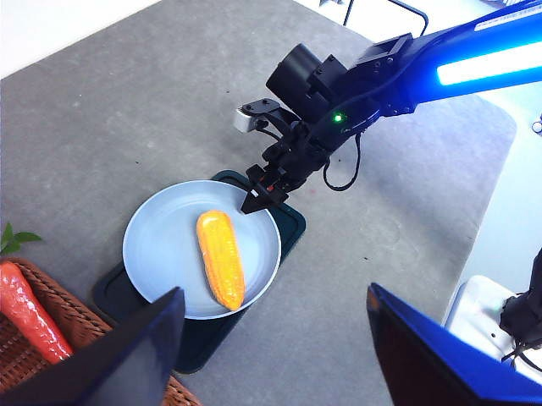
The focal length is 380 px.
Laterally, the wicker basket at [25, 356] lies away from the gripper tips by 11 inches to the left.
The axial distance from the jaws to the wicker basket is 9 inches.
Lining up the fingers on the red-orange carrot means moving them 10 inches to the left and 7 inches down.
When the light-blue plate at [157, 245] and the orange-yellow corn are compared by distance to the fingertips, the closer is the orange-yellow corn.
Moving straight along its axis, the tool tip reaches the level of the red-orange carrot after 9 inches.
